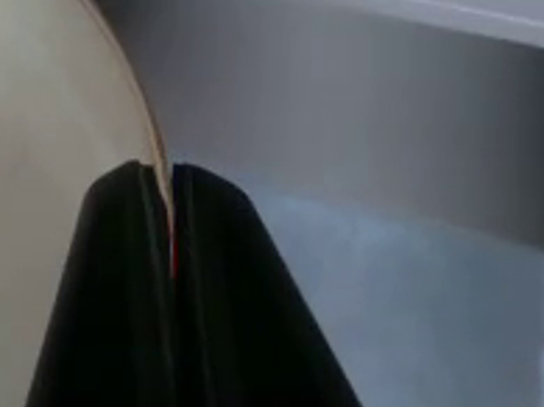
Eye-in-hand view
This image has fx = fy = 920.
Seen from the camera, the point at x=500, y=238 lies at a depth of 67.1cm.
Along the camera's viewing axis, the point at x=336, y=23 is 71.1cm out.
The Euclidean distance from the point at x=500, y=238 to the point at x=428, y=96 measures 11.3cm.
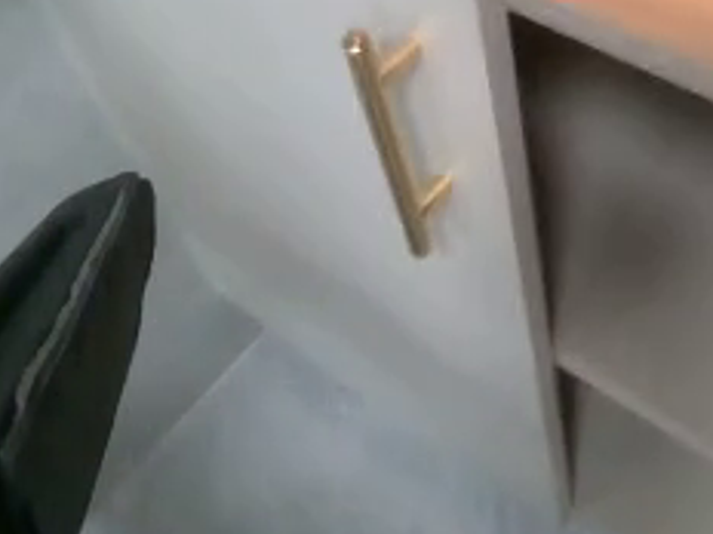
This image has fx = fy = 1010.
Seen from the camera, the point at x=225, y=320 lies at a depth of 110.0cm.
Along the camera's viewing axis, the point at x=284, y=345 is 113.6cm out.
The Euclidean distance from the point at x=225, y=320 to the gold handle at x=394, y=139 measures 67.7cm.
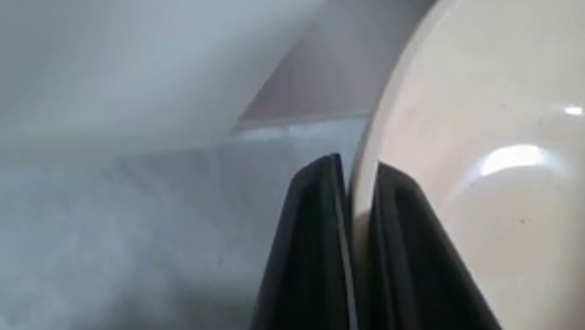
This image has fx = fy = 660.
Seen from the camera, the point at x=584, y=209 lies at a depth of 18.0cm.
Along the camera's viewing axis, the point at x=6, y=75 is 43.2cm out.
The Euclidean distance from the point at x=6, y=75 to the point at x=164, y=305 measures 39.1cm.
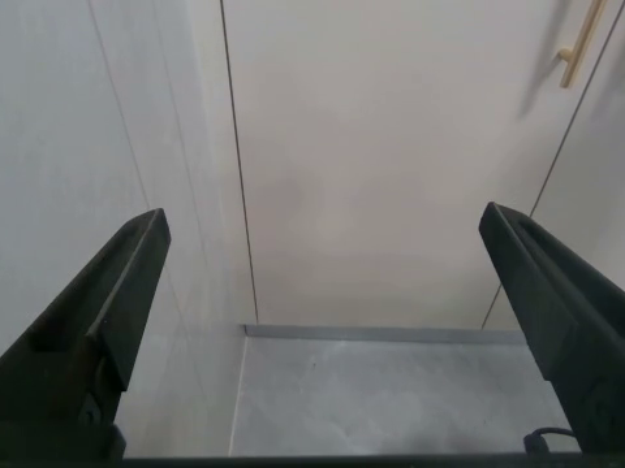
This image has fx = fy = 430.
Seen from the camera, the handles at x=578, y=47 lies at a depth of 50.4cm.
Along the camera's viewing axis, the point at x=337, y=376 is 81.1cm out.
The Euclidean distance from the handles at x=578, y=47 to the point at x=387, y=180 measures 27.3cm.
